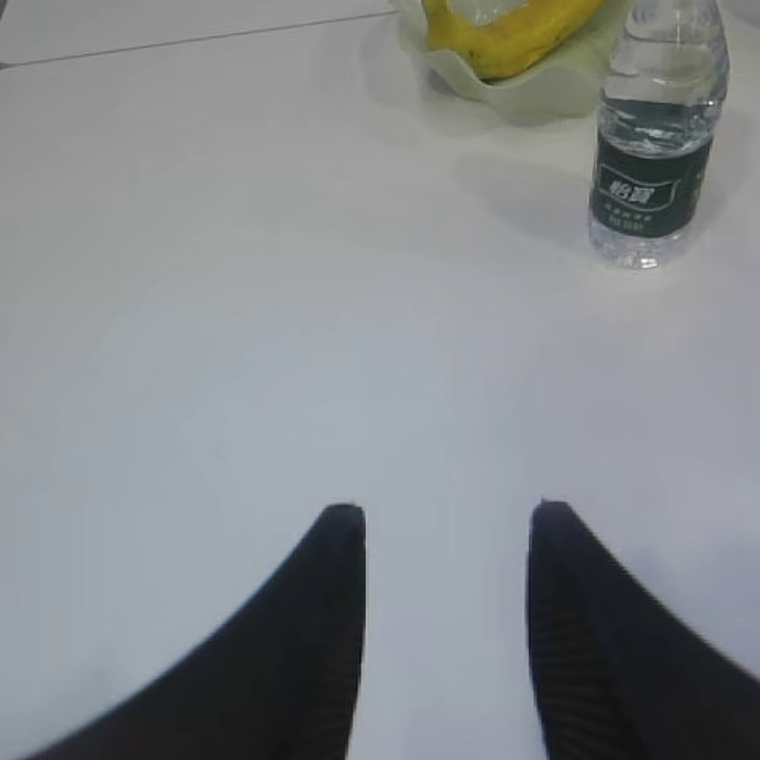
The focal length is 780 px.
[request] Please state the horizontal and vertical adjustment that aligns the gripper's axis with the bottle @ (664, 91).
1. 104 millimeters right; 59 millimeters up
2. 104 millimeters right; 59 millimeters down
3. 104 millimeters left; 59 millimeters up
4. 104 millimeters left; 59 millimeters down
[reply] 1
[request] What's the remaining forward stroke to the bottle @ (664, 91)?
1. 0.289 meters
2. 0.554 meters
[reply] 1
